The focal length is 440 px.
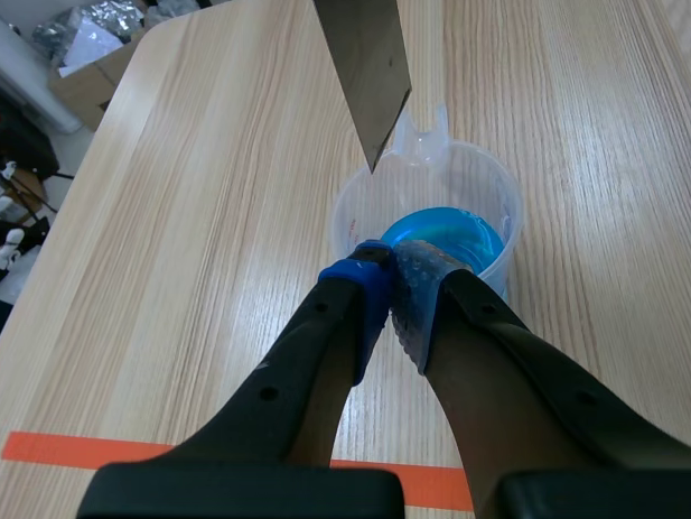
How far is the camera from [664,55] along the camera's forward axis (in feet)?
1.04

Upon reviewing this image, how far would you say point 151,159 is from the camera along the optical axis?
1.477 feet

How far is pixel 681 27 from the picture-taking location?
12.78 inches

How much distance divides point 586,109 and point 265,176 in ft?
0.84

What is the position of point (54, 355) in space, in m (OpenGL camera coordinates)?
(-0.239, -0.079, -0.359)

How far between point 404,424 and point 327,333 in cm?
18.6

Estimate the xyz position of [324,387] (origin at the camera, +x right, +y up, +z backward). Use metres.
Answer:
(-0.004, -0.023, -0.079)

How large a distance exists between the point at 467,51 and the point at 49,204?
1.84 m

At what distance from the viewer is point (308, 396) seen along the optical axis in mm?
69

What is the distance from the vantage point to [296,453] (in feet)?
0.20

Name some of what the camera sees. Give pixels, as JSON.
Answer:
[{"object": "plate", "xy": [370, 68]}, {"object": "beaker", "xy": [357, 209]}]

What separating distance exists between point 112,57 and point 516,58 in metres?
1.89

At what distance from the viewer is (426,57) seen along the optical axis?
1.301ft

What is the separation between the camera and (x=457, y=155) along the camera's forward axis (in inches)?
8.89

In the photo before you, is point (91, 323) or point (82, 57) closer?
point (91, 323)

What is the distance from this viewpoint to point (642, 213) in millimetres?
265

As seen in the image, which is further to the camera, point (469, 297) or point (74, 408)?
point (74, 408)

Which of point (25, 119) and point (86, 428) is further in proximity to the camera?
point (25, 119)
